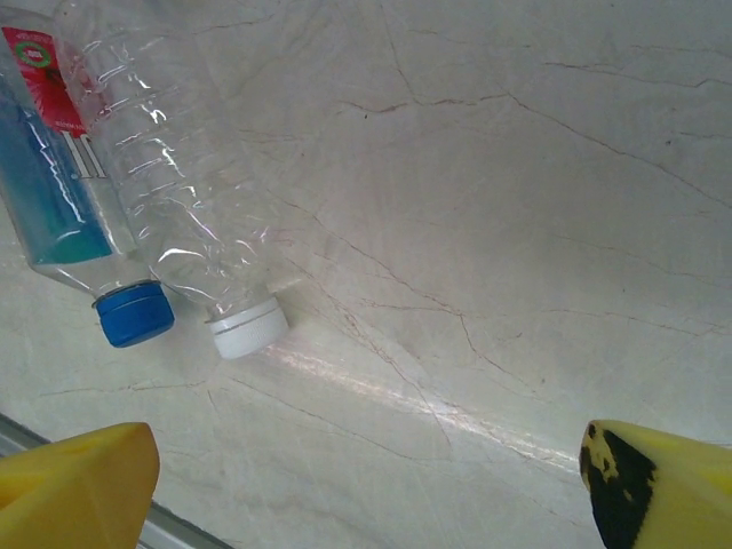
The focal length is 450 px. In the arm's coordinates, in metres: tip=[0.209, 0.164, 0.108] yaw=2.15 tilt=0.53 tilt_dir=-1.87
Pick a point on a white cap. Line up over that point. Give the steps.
White cap: at (249, 329)
Spot straight below the gripper: (450, 346)
Gap right in the picture ≈ -0.079 m
Gap up in the picture ≈ 0.007 m
Picture right, in the arm's axes = (cos(yaw), sin(yaw)) = (cos(2.15), sin(2.15)) = (-0.547, 0.837)
Picture up, in the arm's axes = (-sin(yaw), cos(yaw)) = (-0.837, -0.547)
Move = gap right × picture right + gap up × picture up = -0.079 × (-0.547, 0.837) + 0.007 × (-0.837, -0.547) = (0.037, -0.070) m
Target = tip + move = (0.209, 0.164) + (0.037, -0.070) = (0.246, 0.094) m
Distance to move = √(0.037² + (-0.070)²) = 0.079 m
Already lined up (within 0.02 m)? 0.079 ≥ 0.02, so no
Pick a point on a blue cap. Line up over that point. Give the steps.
Blue cap: at (133, 315)
Spot straight below the gripper: (450, 346)
Gap right in the picture ≈ -0.136 m
Gap up in the picture ≈ 0.011 m
Picture right, in the arm's axes = (cos(yaw), sin(yaw)) = (cos(2.15), sin(2.15)) = (-0.547, 0.837)
Picture up, in the arm's axes = (-sin(yaw), cos(yaw)) = (-0.837, -0.547)
Move = gap right × picture right + gap up × picture up = -0.136 × (-0.547, 0.837) + 0.011 × (-0.837, -0.547) = (0.065, -0.120) m
Target = tip + move = (0.209, 0.164) + (0.065, -0.120) = (0.274, 0.044) m
Distance to move = √(0.065² + (-0.120)²) = 0.136 m
Already lined up (within 0.02 m)? 0.136 ≥ 0.02, so no
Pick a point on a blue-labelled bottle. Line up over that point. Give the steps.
Blue-labelled bottle: at (46, 206)
Spot straight below the gripper: (450, 346)
Gap right in the picture ≈ -0.166 m
Gap up in the picture ≈ 0.061 m
Picture right, in the arm's axes = (cos(yaw), sin(yaw)) = (cos(2.15), sin(2.15)) = (-0.547, 0.837)
Picture up, in the arm's axes = (-sin(yaw), cos(yaw)) = (-0.837, -0.547)
Move = gap right × picture right + gap up × picture up = -0.166 × (-0.547, 0.837) + 0.061 × (-0.837, -0.547) = (0.040, -0.172) m
Target = tip + move = (0.209, 0.164) + (0.040, -0.172) = (0.249, -0.008) m
Distance to move = √(0.040² + (-0.172)²) = 0.177 m
Already lined up (within 0.02 m)? 0.177 ≥ 0.02, so no
